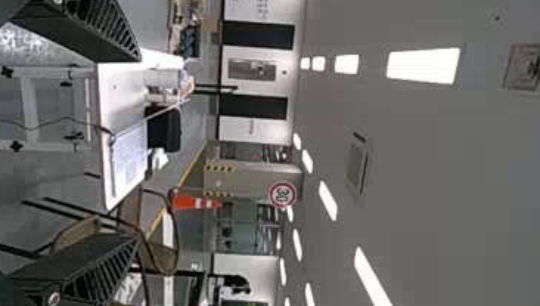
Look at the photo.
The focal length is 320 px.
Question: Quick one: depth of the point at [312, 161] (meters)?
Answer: 7.097 m

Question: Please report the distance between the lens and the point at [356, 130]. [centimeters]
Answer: 443.6 cm

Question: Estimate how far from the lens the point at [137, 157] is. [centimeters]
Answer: 139.8 cm

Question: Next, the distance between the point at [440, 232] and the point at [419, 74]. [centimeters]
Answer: 137.8 cm

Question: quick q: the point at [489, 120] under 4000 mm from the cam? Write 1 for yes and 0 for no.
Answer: 1

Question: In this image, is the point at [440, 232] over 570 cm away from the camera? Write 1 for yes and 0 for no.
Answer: 0

